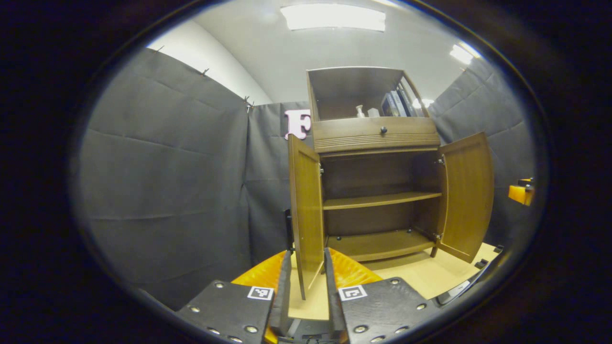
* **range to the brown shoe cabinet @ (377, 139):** 560 mm
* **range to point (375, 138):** 563 mm
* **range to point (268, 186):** 1171 mm
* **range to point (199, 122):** 794 mm
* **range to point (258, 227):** 1086 mm
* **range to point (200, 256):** 598 mm
